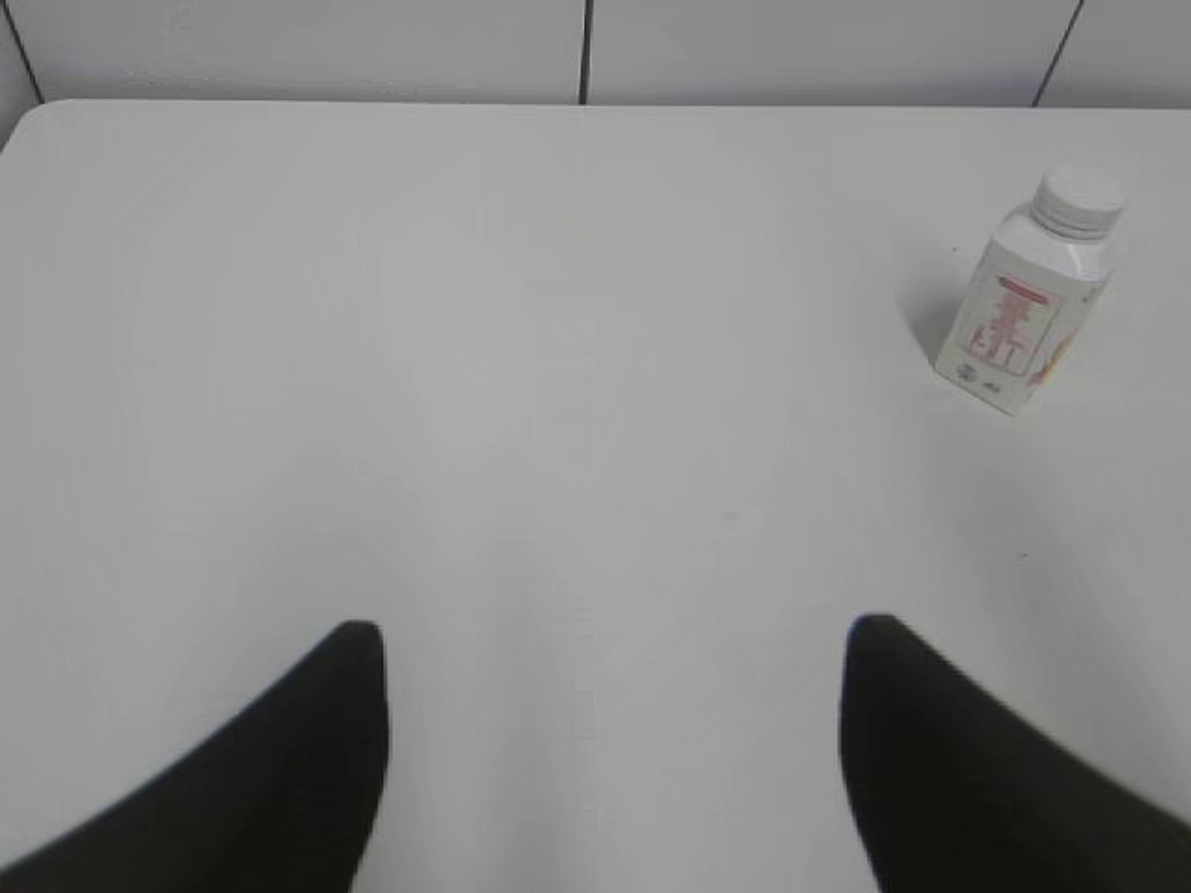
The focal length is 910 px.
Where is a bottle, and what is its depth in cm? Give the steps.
Location: (1048, 261)
Opposite edges: (971, 393), (1100, 173)
Span in pixels = √((1100 − 971)² + (393 − 173)²) = 255 px
Physical span ≈ 12.0 cm
Distance from the camera = focal length × physical span ÷ span in pixels = 910 × 12.0 ÷ 255 = 42.8 cm
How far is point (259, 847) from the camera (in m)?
0.080
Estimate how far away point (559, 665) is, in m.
0.375
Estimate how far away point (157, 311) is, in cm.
51.3
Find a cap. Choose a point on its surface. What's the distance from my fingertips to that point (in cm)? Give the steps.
Where the fingertips would meet: pixel (616, 686), depth ≈ 12.0 cm
Cap: pixel (1076, 203), depth ≈ 40.0 cm
Forward = object depth − fingertip depth = 40.0 − 12.0 = 28.0 cm
Right of the fingertips ≈ 20.5 cm
Down from the fingertips ≈ -12.7 cm
Straight-line distance = √(forward² + right² + down²) = √(28.0² + 20.5² + (-12.7)²) = 37.0 cm
